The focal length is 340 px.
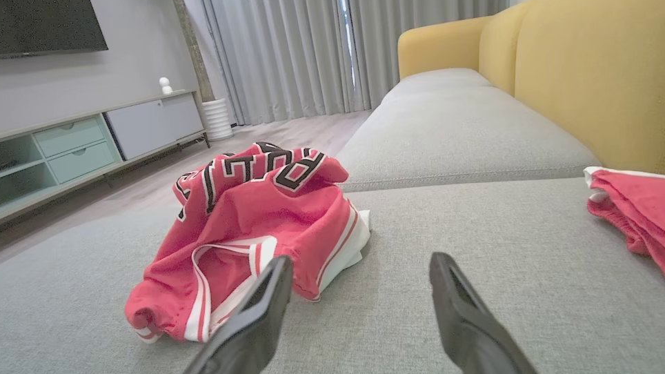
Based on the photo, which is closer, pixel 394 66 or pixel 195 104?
pixel 195 104

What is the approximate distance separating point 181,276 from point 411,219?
0.747ft

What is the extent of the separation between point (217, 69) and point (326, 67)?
1.228m

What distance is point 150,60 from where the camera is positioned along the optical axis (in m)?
3.120

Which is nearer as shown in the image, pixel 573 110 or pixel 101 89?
pixel 573 110

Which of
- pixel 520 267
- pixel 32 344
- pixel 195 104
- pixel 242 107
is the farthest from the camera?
pixel 242 107

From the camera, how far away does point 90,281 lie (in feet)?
1.205

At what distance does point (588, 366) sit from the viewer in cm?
16.9

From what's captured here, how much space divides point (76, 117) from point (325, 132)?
5.429ft

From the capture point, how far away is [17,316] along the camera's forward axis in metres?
0.334

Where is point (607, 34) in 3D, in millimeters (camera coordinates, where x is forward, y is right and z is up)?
(637, 519, 290)

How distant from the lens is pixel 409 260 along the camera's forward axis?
0.942ft

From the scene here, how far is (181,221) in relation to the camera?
283mm

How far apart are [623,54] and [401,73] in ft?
7.605

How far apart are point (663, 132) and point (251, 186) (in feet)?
2.010

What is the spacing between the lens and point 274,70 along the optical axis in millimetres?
3958

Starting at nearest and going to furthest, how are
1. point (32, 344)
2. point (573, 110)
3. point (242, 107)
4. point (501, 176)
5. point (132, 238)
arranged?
point (32, 344)
point (132, 238)
point (501, 176)
point (573, 110)
point (242, 107)

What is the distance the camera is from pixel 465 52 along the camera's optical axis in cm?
252.6

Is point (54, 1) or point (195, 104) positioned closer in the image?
point (54, 1)

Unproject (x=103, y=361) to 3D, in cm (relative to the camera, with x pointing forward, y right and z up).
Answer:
(25.0, -17.5, -13.2)

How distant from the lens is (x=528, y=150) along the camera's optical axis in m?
0.613

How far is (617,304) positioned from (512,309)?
0.069 m

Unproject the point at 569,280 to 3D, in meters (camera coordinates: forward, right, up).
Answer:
(0.231, 0.176, -0.068)
